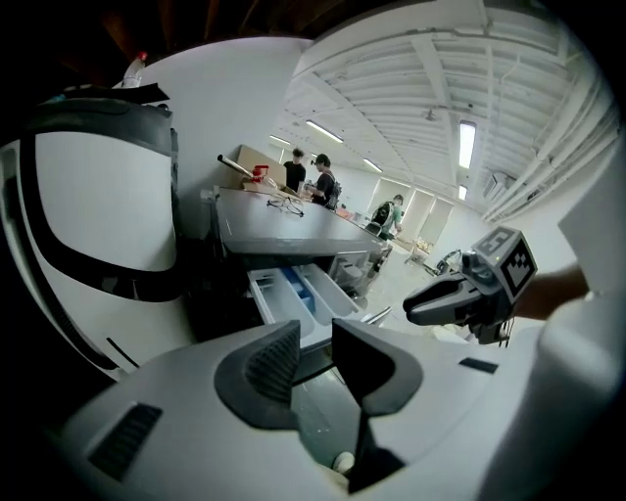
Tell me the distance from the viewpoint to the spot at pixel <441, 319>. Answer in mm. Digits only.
140
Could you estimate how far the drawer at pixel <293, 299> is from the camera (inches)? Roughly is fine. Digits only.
9
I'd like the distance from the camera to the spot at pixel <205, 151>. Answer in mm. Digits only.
994
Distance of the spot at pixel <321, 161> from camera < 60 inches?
No.
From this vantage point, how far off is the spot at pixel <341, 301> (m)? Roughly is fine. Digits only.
0.27
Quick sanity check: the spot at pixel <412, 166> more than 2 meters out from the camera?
Yes.
